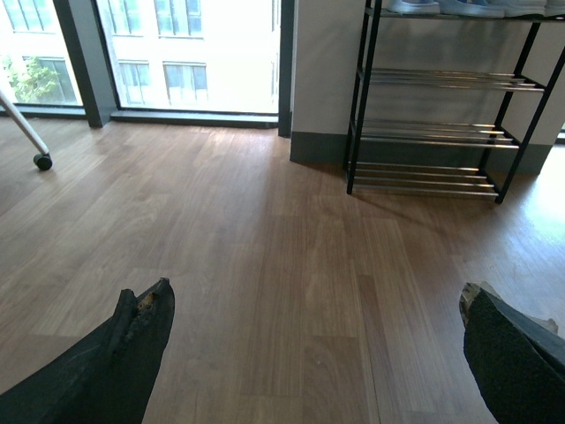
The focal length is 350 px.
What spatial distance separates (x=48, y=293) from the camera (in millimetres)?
756

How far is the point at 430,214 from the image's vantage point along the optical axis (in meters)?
1.044

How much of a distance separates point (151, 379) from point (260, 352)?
0.600 m

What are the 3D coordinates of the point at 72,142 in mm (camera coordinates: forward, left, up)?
(1445, 865, 308)

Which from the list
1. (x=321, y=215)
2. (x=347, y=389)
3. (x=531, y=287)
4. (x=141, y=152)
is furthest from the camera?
(x=141, y=152)

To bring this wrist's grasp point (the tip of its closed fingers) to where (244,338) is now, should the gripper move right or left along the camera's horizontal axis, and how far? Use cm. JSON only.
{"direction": "left", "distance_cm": 8.1}

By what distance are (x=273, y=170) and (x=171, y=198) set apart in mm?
381

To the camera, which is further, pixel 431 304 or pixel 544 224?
pixel 544 224

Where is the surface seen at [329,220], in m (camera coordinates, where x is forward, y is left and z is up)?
(1.009, -0.136, -0.009)

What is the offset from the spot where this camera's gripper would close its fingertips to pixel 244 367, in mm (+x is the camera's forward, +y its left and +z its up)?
(521, 75, -246)

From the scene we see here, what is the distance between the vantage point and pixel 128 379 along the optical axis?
7.5 centimetres

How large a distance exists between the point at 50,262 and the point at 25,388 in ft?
3.065

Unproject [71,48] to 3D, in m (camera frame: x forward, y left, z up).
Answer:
(1.435, 0.868, 0.695)

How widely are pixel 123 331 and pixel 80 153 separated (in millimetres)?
1519

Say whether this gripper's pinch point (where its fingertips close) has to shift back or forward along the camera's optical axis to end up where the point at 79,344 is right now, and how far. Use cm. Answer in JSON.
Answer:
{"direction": "back", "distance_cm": 3.3}

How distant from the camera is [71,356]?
6.6 centimetres

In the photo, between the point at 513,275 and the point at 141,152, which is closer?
the point at 513,275

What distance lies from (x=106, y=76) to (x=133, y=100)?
15.0cm

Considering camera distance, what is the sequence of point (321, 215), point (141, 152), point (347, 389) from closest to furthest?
point (347, 389), point (321, 215), point (141, 152)

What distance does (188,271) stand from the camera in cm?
81.9

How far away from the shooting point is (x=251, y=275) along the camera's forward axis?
815 mm

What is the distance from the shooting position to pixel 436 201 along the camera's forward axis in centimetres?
110.8

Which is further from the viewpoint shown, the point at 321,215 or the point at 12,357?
the point at 321,215

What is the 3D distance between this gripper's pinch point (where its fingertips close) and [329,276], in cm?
72.7

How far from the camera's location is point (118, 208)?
104.6cm

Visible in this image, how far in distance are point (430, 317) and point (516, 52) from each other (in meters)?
0.819

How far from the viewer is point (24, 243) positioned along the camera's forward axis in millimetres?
898
